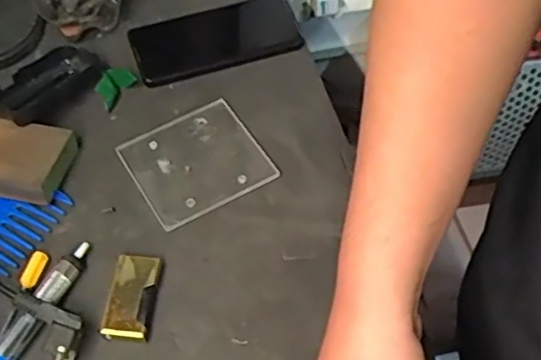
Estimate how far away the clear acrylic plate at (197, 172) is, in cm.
56.8
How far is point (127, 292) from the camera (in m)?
0.489
